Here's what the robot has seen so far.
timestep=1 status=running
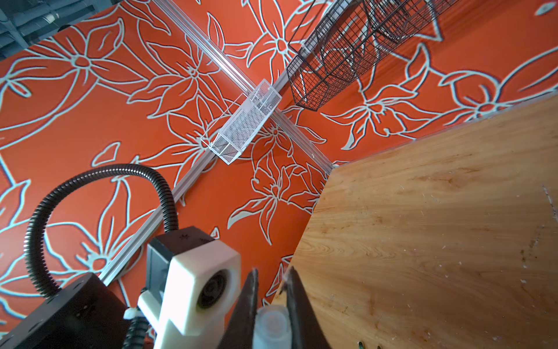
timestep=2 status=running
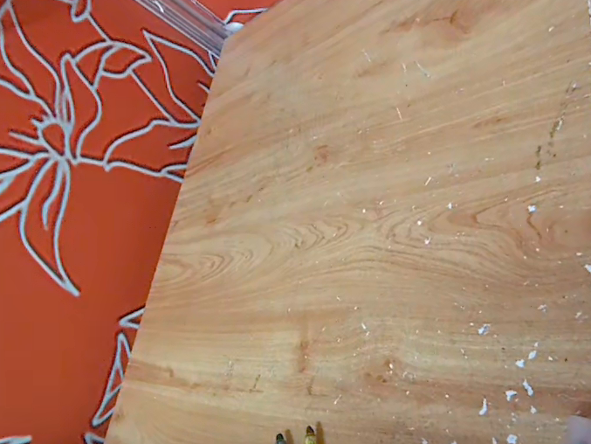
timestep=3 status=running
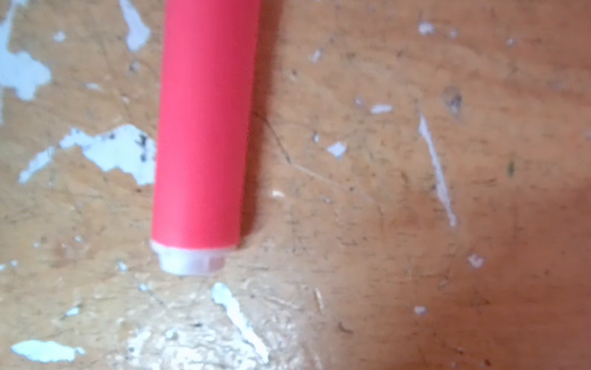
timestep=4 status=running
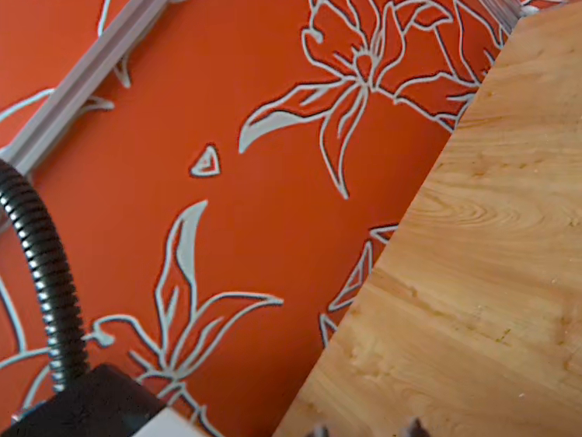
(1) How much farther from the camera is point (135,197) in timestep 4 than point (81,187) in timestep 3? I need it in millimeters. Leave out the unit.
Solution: 559
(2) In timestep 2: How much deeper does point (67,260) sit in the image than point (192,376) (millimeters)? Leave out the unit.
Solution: 143
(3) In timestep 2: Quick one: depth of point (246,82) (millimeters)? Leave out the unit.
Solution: 753
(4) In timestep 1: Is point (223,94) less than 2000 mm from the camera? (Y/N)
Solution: Y
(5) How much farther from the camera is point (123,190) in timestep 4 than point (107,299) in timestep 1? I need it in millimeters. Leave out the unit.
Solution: 497
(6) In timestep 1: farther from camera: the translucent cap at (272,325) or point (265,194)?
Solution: point (265,194)
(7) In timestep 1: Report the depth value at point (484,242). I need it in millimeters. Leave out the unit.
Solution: 299
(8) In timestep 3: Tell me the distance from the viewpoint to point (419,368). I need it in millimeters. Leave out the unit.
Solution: 84
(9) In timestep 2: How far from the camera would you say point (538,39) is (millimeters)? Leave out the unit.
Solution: 402
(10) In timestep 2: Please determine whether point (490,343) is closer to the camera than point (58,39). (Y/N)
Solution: Y
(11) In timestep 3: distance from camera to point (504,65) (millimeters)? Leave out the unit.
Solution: 77
